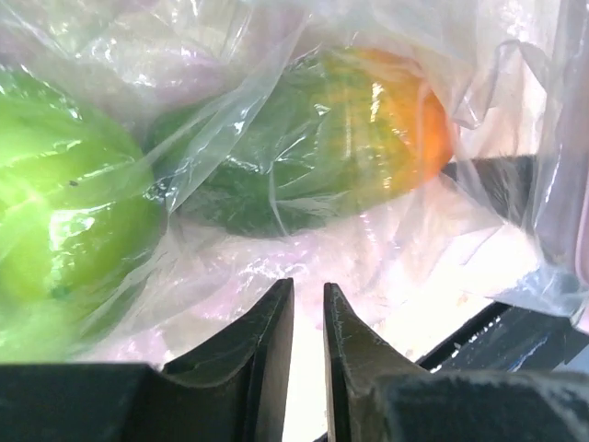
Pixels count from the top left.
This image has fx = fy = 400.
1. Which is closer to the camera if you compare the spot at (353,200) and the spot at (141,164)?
spot at (141,164)
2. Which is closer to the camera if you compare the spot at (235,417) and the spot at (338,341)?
spot at (235,417)
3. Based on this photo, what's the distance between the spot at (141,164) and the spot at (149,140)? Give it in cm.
1.4
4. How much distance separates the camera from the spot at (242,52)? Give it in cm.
15.9
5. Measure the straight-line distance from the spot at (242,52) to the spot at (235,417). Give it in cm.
14.1
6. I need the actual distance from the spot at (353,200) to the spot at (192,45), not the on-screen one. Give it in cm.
8.9
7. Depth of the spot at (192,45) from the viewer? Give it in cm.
15.3
